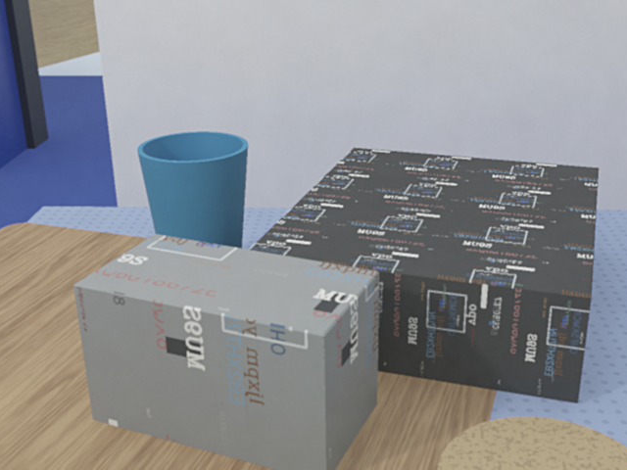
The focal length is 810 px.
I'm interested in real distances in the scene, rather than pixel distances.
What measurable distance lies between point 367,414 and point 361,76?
52.9 centimetres

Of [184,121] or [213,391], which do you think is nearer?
[213,391]

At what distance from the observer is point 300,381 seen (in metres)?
0.342

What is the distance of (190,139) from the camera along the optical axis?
21.03 inches

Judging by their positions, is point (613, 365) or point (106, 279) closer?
point (106, 279)

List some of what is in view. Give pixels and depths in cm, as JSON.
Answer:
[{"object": "cup", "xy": [196, 185], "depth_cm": 48.1}, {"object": "box", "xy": [461, 262], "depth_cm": 42.3}]

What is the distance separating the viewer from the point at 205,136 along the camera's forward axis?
0.534 metres

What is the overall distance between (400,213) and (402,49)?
40.3 cm

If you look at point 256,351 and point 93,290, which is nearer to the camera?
point 256,351

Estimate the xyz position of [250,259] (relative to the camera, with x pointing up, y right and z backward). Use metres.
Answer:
(-0.012, -0.031, -0.397)

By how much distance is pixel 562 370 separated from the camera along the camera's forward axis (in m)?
0.404

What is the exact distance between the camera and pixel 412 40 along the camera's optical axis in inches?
33.22

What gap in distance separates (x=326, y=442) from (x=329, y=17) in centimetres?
58.3

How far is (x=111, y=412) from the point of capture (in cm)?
39.7

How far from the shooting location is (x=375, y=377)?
1.320ft

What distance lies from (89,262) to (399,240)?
0.798 feet

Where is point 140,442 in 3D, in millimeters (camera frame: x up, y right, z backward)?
(-98, -82, -388)

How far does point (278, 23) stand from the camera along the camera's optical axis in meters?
0.845
